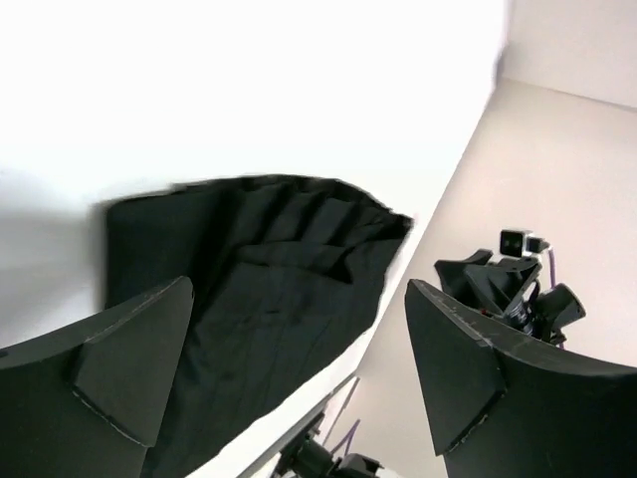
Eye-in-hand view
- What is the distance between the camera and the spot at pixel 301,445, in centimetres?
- I'd estimate 66.6 cm.
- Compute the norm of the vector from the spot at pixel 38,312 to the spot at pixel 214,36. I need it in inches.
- That's roughly 5.0 in.
